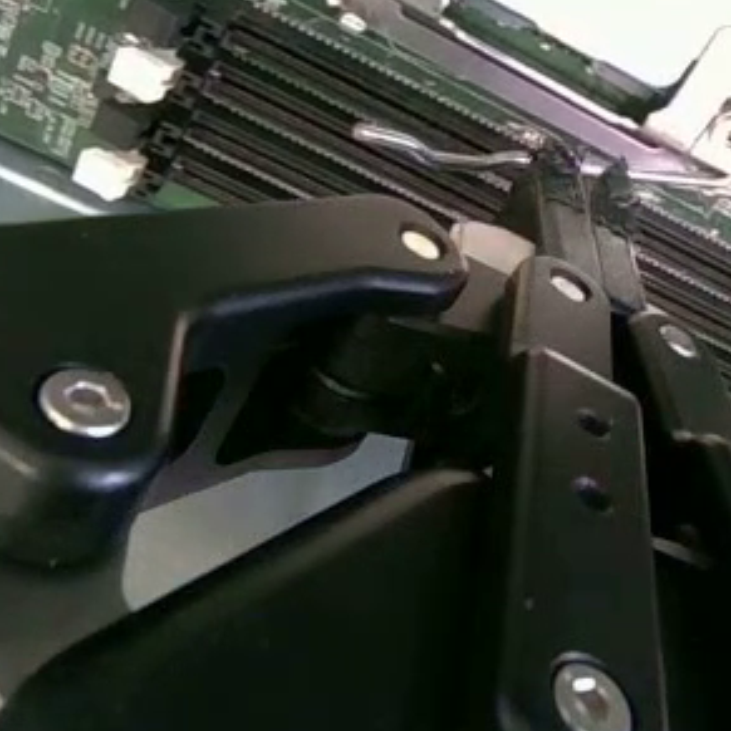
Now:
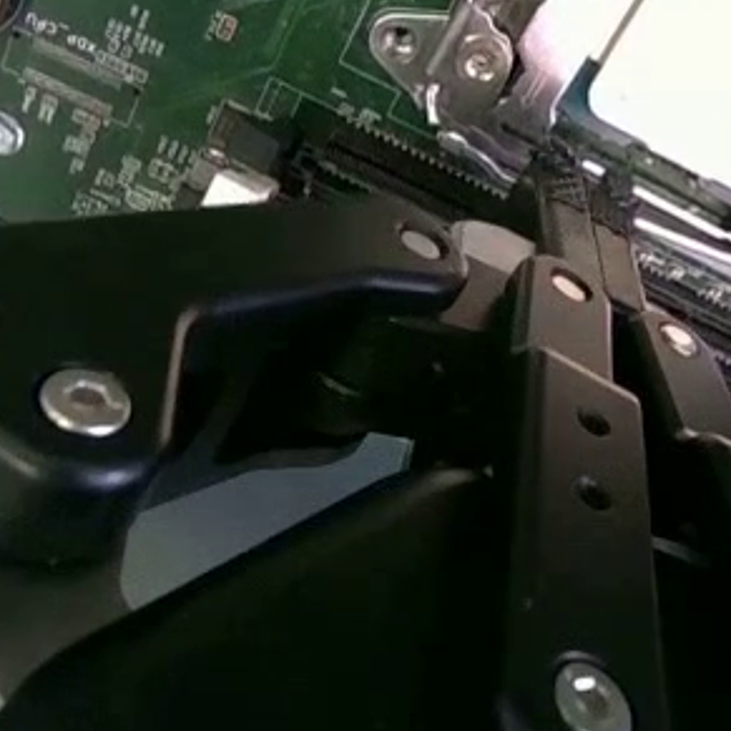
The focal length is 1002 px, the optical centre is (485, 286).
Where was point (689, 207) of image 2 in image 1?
[585, 93]
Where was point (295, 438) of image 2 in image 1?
on the gripper
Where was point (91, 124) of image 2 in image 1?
[12, 9]
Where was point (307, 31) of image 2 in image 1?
out of view
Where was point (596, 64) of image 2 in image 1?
out of view
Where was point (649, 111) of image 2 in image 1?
out of view
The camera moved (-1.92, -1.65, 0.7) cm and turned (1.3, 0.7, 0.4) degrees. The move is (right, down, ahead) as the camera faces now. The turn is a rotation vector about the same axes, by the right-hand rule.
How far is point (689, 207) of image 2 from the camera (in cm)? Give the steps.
Match in image 1: (585, 93)
Lens distortion: small
With the camera's turn undone = (585, 93) rotated by (-1.3, -0.7, -0.4) degrees = (571, 116)
Disparity in x = 571 - 689 = -118 px
Pixels from centre = 571 - 485 = 86 px
Depth = (focal length * move right - pixels from centre * move ahead) / disparity = (1002 * (-1.92) - 86 * 0.7) / (-118) = (-1923.84 - 60.2) / (-118) = -1984.04 / (-118) = 16.8 cm
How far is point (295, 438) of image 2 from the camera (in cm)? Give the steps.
Match in image 1: it moves with the camera, so can't triangulate
Depth by eye ≈ 10.7 cm
